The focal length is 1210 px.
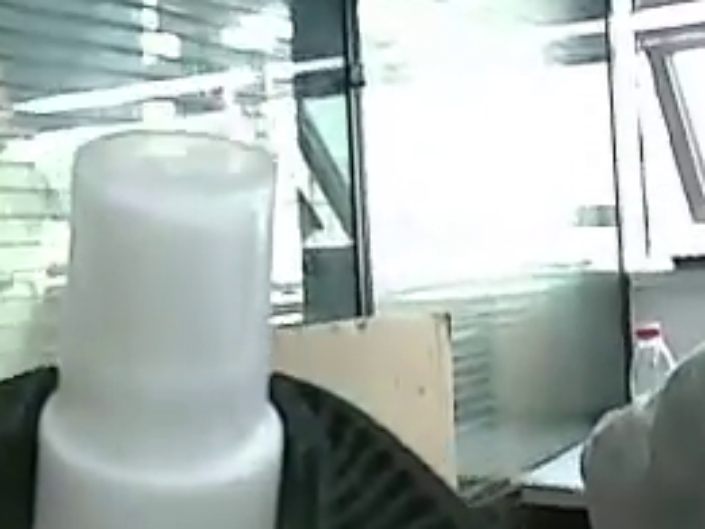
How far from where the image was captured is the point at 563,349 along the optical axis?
1741mm

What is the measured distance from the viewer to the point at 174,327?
0.11m

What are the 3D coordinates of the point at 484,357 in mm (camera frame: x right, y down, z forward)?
(161, 114, 1536)

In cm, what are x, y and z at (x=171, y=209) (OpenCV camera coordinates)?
(-1.7, -0.5, 11.1)

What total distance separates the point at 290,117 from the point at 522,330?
0.58 meters

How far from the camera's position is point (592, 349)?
1.83 metres

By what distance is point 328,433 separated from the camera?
12.1cm

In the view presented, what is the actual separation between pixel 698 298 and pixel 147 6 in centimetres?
136.9

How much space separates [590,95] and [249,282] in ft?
5.85

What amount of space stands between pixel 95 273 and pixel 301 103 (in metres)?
1.09

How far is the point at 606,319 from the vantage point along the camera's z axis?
1.87m

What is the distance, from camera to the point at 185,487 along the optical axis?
117 mm

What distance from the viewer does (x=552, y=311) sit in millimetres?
1712

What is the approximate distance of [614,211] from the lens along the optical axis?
6.233 feet

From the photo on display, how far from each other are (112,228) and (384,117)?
48.51 inches

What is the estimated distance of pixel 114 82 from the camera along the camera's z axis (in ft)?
3.16

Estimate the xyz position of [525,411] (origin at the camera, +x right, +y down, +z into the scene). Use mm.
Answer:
(223, 191, 1640)

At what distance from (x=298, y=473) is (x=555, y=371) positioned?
1.62m
